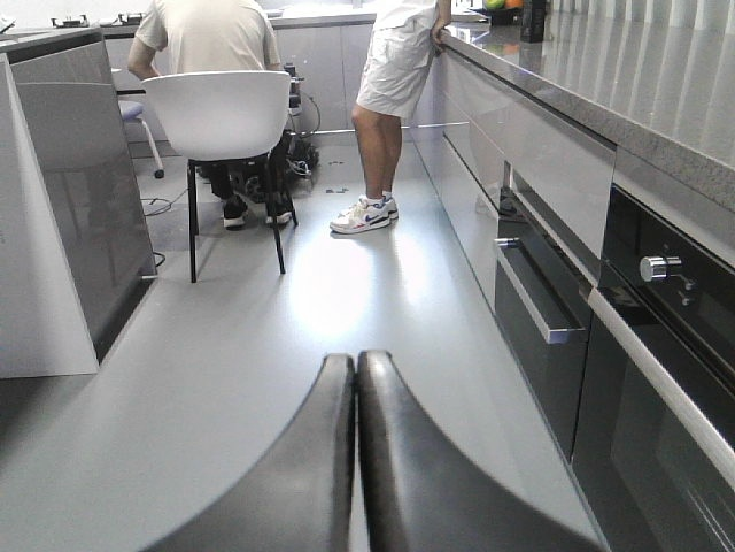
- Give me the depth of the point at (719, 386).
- 62.6 centimetres.
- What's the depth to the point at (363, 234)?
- 254.8 centimetres.
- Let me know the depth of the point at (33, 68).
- 146.6 centimetres.
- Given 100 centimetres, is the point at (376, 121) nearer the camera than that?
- No.
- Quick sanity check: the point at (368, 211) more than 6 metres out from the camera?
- No.
